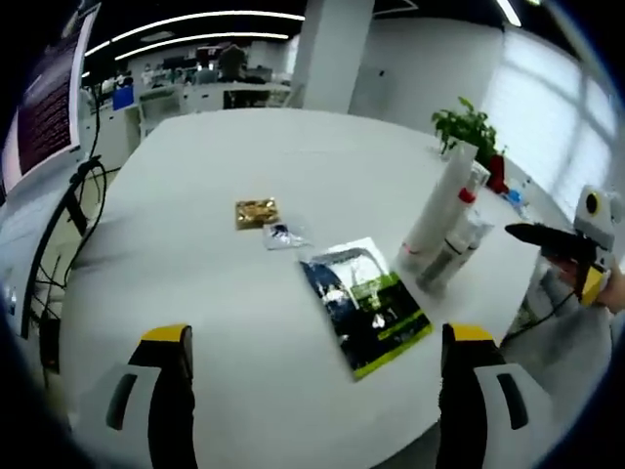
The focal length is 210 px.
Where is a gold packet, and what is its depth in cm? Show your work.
Position in the image: (255, 214)
Edges: (235, 215), (277, 212)
Size in pixels = sqrt((277 - 235)^2 + (215 - 212)^2) = 42 px
Actual size: about 6.5 cm
Distance = focal length * actual size / size in pixels = 210 * 6.5 / 42 = 32.5 cm
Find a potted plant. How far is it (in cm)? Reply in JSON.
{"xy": [467, 126], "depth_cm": 66.6}
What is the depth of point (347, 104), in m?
2.673
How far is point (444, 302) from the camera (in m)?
0.242
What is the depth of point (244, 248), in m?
0.255
